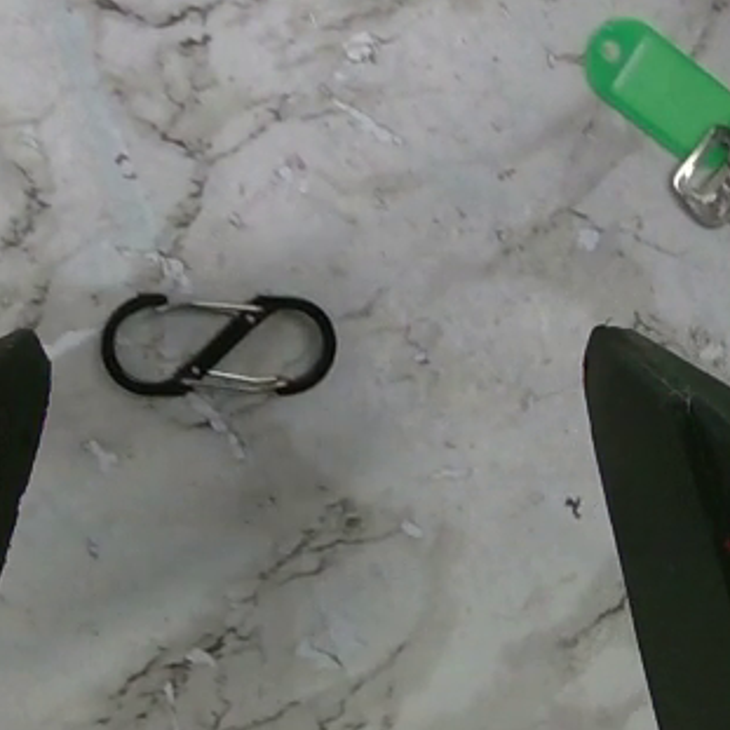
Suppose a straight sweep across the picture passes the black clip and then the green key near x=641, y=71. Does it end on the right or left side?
Right.
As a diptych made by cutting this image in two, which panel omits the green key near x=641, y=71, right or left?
Left.
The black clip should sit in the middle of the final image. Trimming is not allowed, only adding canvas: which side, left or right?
Left.
